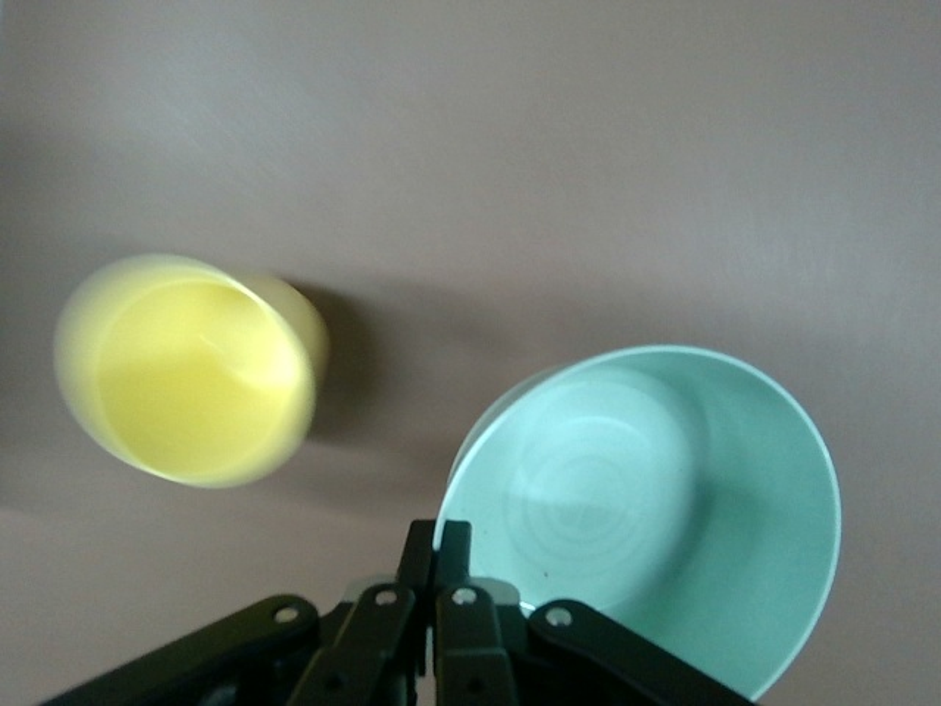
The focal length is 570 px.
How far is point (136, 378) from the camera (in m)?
0.22
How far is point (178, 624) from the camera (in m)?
0.30
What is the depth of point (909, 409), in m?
0.30
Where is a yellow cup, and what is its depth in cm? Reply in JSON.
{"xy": [191, 364], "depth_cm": 25.1}
